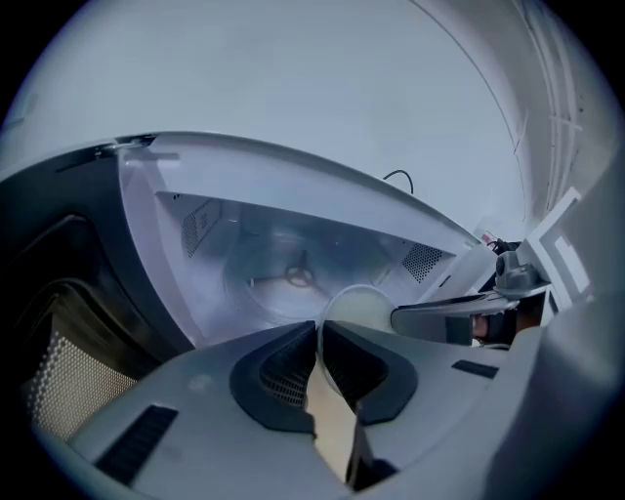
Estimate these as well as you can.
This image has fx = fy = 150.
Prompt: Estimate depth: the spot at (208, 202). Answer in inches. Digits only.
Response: 7.0

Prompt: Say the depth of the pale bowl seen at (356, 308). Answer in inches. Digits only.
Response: 5.2

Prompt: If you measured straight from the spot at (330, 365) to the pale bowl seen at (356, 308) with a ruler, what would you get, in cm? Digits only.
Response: 5.8

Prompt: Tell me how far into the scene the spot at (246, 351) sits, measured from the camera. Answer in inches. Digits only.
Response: 2.3

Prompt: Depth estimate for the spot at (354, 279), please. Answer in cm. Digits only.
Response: 31.6

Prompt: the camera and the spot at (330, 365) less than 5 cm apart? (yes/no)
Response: No.

